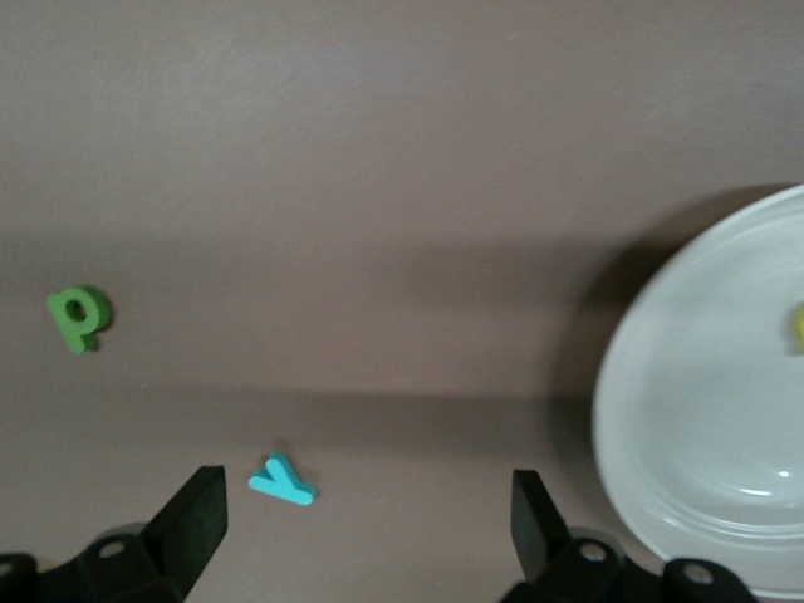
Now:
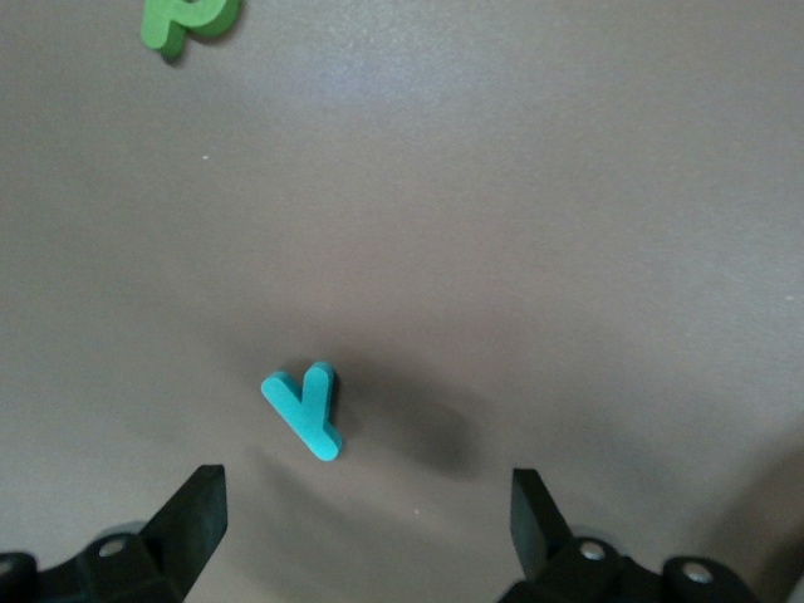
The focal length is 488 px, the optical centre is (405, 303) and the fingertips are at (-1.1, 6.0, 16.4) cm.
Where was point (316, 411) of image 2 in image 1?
[286, 482]
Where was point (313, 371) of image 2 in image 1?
[270, 462]
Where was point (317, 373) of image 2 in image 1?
[273, 462]
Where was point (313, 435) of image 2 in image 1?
[292, 494]
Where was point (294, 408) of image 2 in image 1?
[272, 486]
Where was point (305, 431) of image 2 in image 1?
[286, 494]
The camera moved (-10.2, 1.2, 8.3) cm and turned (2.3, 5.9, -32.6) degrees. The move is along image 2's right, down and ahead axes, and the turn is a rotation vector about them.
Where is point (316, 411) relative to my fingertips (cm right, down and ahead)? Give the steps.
Match in image 1: (286, 482)
Lens distortion: small
Corrected for the turn = (286, 482) rotated by (-2.3, -5.9, 32.6) degrees = (143, 399)
Disparity in x = 143 - 316 = -173 px
Pixels from centre = 143 - 405 = -262 px
Depth = (focal length * move right - pixels from centre * move ahead) / disparity = (488 * (-10.2) - (-262) * 8.3) / (-173) = (-4977.6 - (-2174.6)) / (-173) = -2803 / (-173) = 16.2 cm
Right of the camera = (x - centre x) * depth / focal length = (316 - 405) * 16.2 / 488 = -3.0 cm
Down from the camera = (y - centre y) * depth / focal length = (411 - 303) * 16.2 / 488 = 3.6 cm
Offset = (right, down, depth) - fingertips = (-3.0, 3.6, 16.2) - (-1.1, 6.0, 16.4) = (-1.9, -2.4, -0.2) cm
Would the fingertips close on that exact spot? no
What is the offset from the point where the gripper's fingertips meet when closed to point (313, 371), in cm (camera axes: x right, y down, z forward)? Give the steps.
Match in image 1: (270, 462)
Lens distortion: small
Corrected for the turn = (270, 462) rotated by (-2.3, -5.9, 32.6) degrees = (140, 372)
Disparity in x = 140 - 313 = -173 px
Pixels from centre = 140 - 405 = -265 px
Depth = (focal length * move right - pixels from centre * move ahead) / disparity = (488 * (-10.2) - (-265) * 8.3) / (-173) = (-4977.6 - (-2199.5)) / (-173) = -2778.1 / (-173) = 16.1 cm
Right of the camera = (x - centre x) * depth / focal length = (313 - 405) * 16.1 / 488 = -3.0 cm
Down from the camera = (y - centre y) * depth / focal length = (371 - 303) * 16.1 / 488 = 2.2 cm
Offset = (right, down, depth) - fingertips = (-3.0, 2.2, 16.1) - (-1.1, 6.0, 16.4) = (-1.9, -3.8, -0.3) cm
Would the fingertips close on that exact spot? no
